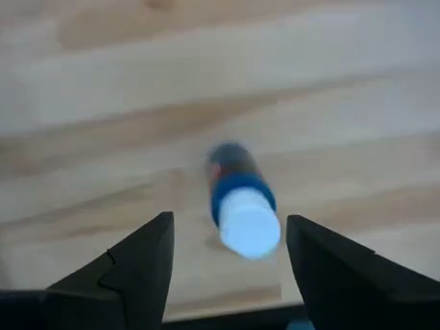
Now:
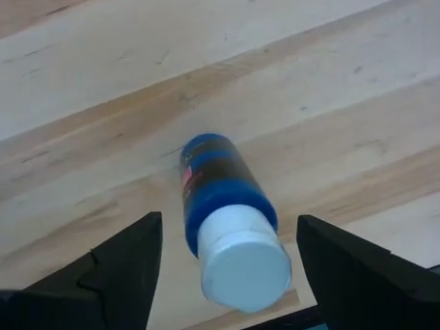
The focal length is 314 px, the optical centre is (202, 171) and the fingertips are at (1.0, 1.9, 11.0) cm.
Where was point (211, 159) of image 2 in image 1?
[234, 160]
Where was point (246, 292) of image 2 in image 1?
[247, 243]
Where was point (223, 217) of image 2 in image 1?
[239, 195]
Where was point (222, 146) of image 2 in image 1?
[241, 153]
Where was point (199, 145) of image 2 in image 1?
[224, 150]
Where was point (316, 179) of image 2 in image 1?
[310, 196]
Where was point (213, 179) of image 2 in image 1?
[233, 172]
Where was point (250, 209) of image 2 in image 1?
[257, 194]
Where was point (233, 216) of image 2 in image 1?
[246, 195]
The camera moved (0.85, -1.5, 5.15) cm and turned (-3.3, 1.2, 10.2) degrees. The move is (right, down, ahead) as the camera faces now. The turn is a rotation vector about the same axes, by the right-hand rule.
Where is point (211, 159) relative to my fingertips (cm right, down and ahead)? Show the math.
Match in image 1: (234, 160)
Lens distortion: small
Without the rotation = (234, 160) rotated by (3.3, -1.2, -10.2) degrees = (223, 137)
Disparity in y = 137 - 159 = -22 px
Pixels from centre = 137 - 171 = -34 px
Depth = (focal length * move down - pixels from centre * move ahead) / disparity = (314 * (-1.5) - (-34) * 5.15) / (-22) = (-471 - (-175.1)) / (-22) = -295.9 / (-22) = 13.4 cm
Right of the camera = (x - centre x) * depth / focal length = (211 - 202) * 13.4 / 314 = 0.4 cm
Down from the camera = (y - centre y) * depth / focal length = (159 - 171) * 13.4 / 314 = -0.5 cm
From the fingertips = (right, down, depth) - fingertips = (0.4, -0.5, 13.4) - (1.0, 1.9, 11.0) = (-0.6, -2.4, 2.4) cm
Between the fingers? no
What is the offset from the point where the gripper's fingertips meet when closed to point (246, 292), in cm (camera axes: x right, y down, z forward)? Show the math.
Match in image 1: (247, 243)
Lens distortion: small
Without the rotation = (247, 243) rotated by (3.3, -1.2, -10.2) degrees = (250, 216)
Disparity in y = 216 - 292 = -76 px
Pixels from centre = 216 - 171 = 45 px
Depth = (focal length * move down - pixels from centre * move ahead) / disparity = (314 * (-1.5) - 45 * 5.15) / (-76) = (-471 - 231.75) / (-76) = -702.75 / (-76) = 9.2 cm
Right of the camera = (x - centre x) * depth / focal length = (246 - 202) * 9.2 / 314 = 1.3 cm
Down from the camera = (y - centre y) * depth / focal length = (292 - 171) * 9.2 / 314 = 3.5 cm
From the fingertips = (right, down, depth) - fingertips = (1.3, 3.5, 9.2) - (1.0, 1.9, 11.0) = (0.3, 1.6, -1.8) cm
Between the fingers? maybe
